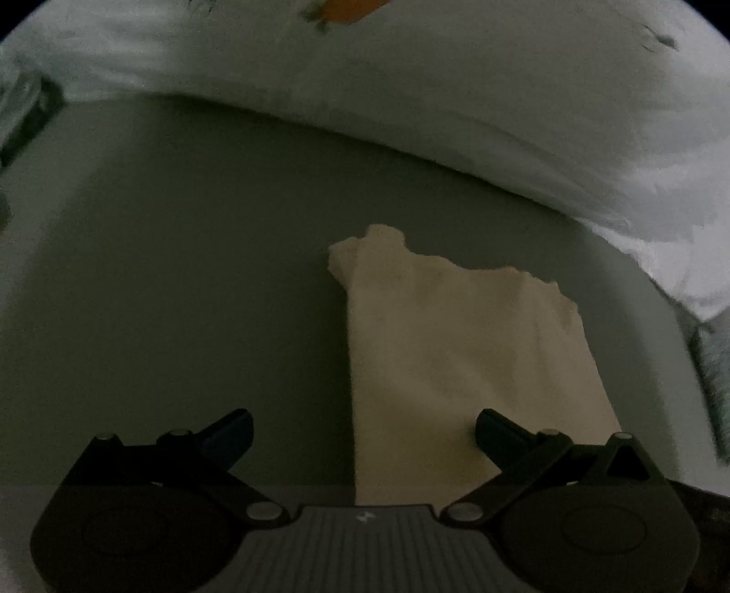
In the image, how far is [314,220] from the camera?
0.281 metres

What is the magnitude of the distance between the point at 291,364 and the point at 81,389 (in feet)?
0.491

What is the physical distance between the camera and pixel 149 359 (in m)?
0.185

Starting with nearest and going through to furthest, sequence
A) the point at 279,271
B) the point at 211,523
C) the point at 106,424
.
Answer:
the point at 211,523, the point at 106,424, the point at 279,271

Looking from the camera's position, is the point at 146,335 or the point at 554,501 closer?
the point at 554,501

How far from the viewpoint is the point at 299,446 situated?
0.613ft

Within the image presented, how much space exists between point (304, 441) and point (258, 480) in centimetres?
3.7

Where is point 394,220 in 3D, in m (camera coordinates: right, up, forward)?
(0.025, 0.086, 0.310)

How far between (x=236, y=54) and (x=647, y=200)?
0.514 meters

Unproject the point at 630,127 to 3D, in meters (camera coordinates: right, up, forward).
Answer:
(0.275, 0.193, 0.231)

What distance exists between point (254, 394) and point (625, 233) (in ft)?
1.769

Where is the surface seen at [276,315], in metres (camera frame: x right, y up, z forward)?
(-0.062, -0.002, 0.227)

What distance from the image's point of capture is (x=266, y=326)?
0.222 meters

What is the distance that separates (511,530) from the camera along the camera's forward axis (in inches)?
1.92

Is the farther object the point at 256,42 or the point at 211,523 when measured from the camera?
the point at 256,42

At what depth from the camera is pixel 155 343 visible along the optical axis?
192mm

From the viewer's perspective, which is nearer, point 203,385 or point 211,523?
point 211,523

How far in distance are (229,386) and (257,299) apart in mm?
66

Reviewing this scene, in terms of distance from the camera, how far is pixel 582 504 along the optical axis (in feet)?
0.168

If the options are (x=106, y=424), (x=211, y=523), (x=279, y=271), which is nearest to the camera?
(x=211, y=523)

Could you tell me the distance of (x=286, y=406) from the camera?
19.8cm

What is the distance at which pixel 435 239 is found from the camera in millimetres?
315

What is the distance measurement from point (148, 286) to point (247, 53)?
0.214 metres
